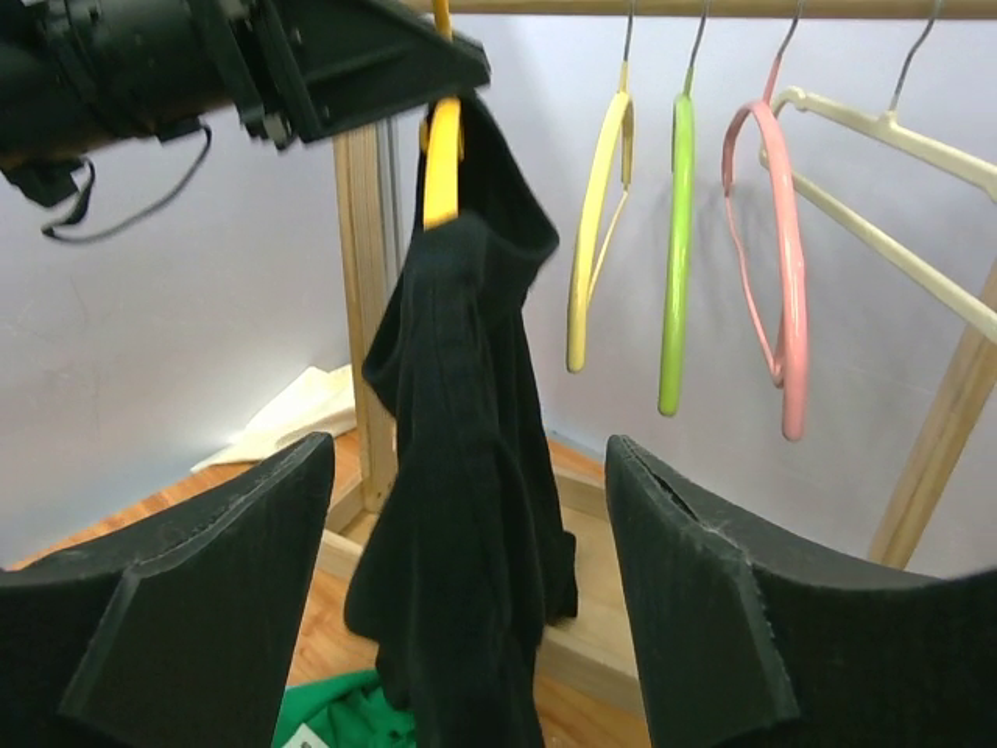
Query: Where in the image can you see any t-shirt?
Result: (x=460, y=374)
